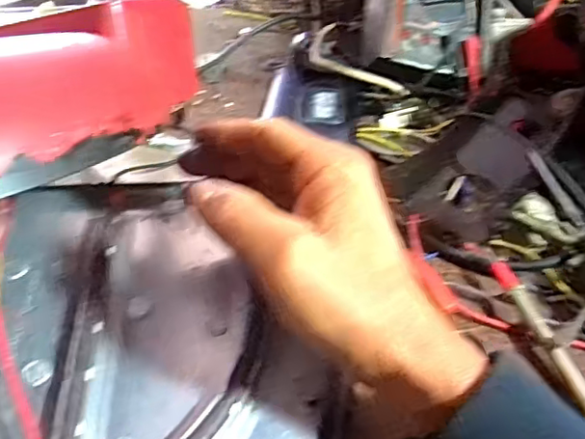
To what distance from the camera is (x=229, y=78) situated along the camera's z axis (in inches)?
21.57

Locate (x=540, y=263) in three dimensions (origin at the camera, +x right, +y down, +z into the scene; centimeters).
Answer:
(15.1, 2.4, 38.9)

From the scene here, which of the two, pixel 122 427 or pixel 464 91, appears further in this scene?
pixel 464 91

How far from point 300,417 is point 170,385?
2.47 inches

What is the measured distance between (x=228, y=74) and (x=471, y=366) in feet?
1.25

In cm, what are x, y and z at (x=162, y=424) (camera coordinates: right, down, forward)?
(-5.8, 8.8, 27.4)

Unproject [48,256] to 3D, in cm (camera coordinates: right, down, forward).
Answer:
(-13.8, 1.9, 33.2)

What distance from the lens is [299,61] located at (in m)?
0.53

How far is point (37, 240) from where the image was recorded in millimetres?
340

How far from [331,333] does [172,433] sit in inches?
3.45

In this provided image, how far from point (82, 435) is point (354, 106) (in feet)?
1.16

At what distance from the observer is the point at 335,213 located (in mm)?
252

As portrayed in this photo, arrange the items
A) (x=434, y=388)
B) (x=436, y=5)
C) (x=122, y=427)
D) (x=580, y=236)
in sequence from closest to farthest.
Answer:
(x=434, y=388) < (x=122, y=427) < (x=580, y=236) < (x=436, y=5)

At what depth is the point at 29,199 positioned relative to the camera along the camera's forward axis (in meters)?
0.36

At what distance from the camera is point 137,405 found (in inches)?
11.01

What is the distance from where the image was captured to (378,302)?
0.24m

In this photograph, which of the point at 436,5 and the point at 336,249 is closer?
the point at 336,249

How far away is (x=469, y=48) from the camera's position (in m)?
0.52

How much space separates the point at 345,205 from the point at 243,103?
29.5 cm

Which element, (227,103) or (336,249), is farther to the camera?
(227,103)

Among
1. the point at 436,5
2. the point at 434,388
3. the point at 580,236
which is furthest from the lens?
the point at 436,5

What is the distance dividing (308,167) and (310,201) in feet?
0.05

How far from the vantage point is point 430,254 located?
40.9 cm
